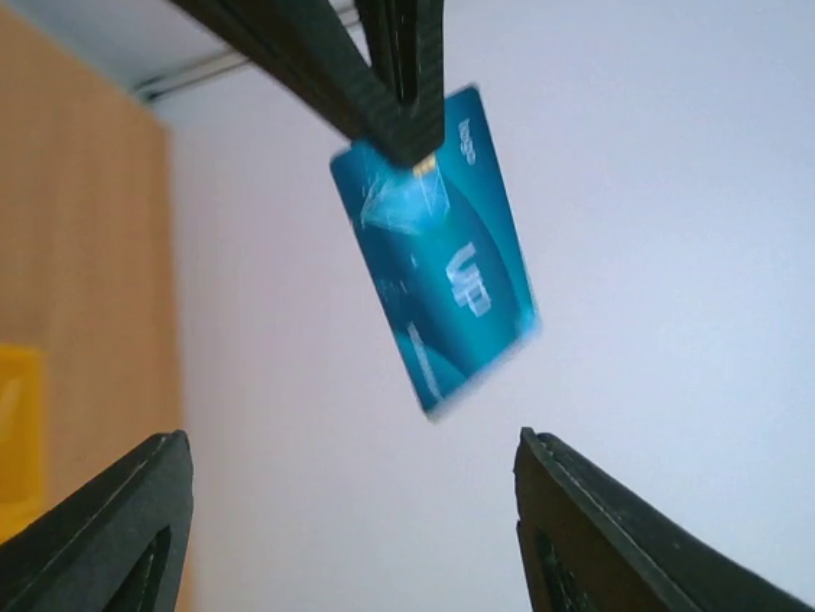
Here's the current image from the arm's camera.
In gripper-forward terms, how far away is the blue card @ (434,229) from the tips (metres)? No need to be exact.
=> around 0.08 metres
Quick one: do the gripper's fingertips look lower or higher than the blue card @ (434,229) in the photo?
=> lower
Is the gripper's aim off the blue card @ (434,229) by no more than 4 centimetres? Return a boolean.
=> true
